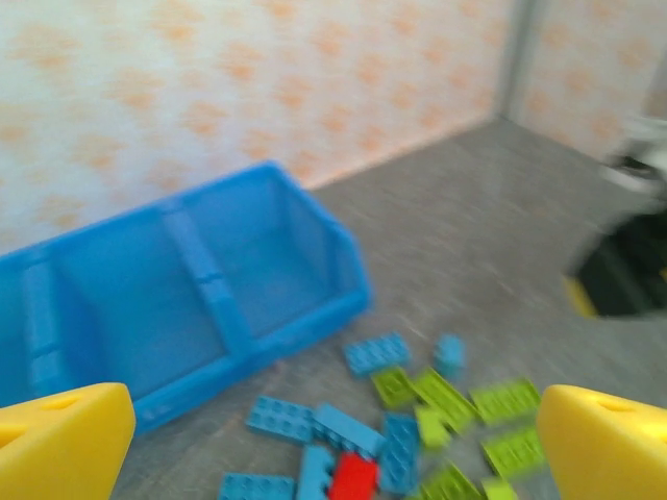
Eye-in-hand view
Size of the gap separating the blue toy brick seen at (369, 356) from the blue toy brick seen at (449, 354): 26 mm
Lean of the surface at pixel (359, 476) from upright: 90°
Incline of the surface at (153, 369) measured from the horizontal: 1°
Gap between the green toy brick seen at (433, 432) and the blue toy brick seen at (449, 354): 47 mm
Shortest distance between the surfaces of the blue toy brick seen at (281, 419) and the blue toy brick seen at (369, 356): 60 mm
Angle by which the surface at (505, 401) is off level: 2°
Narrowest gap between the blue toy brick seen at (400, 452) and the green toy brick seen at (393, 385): 11 mm
